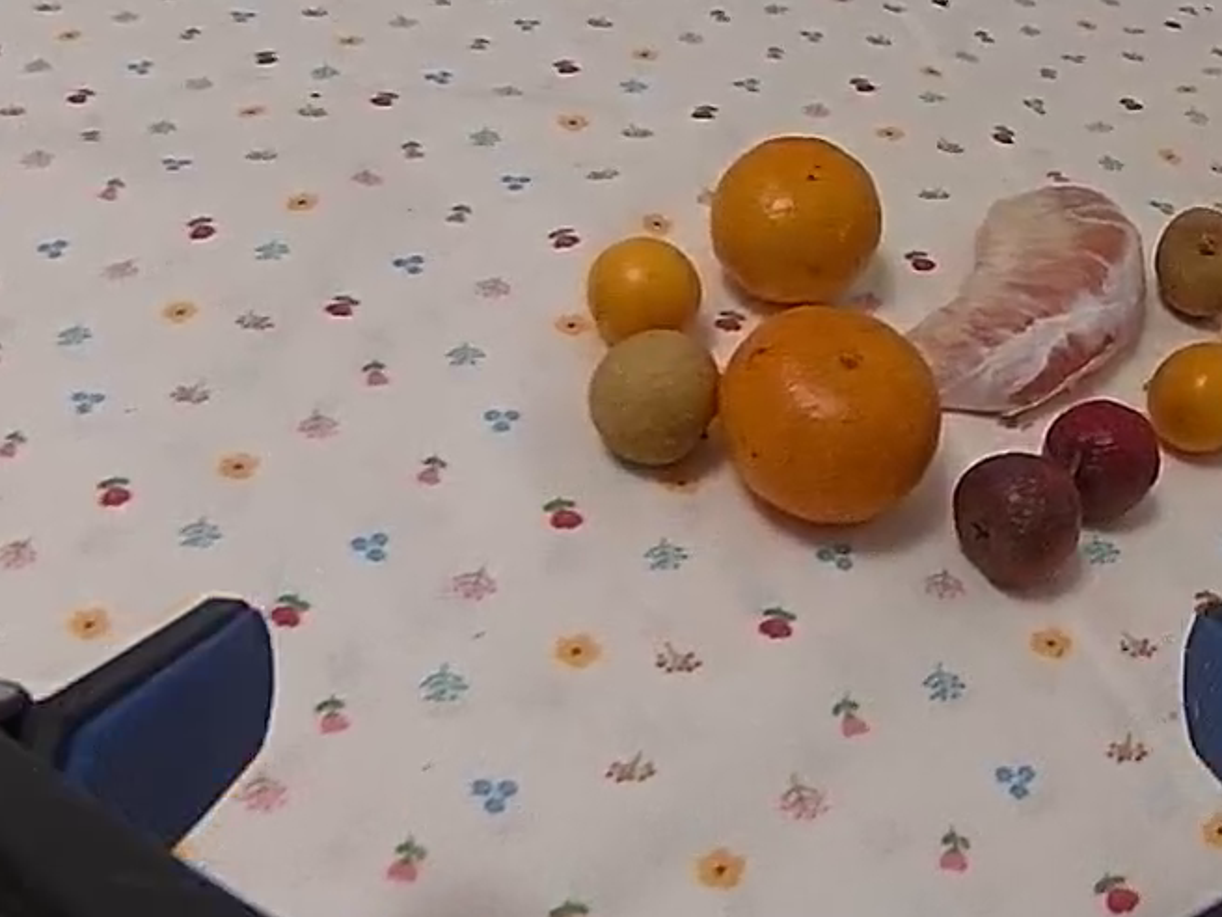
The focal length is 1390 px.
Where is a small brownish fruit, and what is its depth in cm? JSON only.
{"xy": [1012, 506], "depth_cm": 25.5}
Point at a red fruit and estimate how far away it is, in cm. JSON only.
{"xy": [1105, 448], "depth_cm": 27.1}
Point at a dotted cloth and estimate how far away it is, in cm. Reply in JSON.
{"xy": [174, 271], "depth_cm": 30.4}
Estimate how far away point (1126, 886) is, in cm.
21.1
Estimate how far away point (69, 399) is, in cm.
26.6
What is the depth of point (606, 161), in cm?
36.1
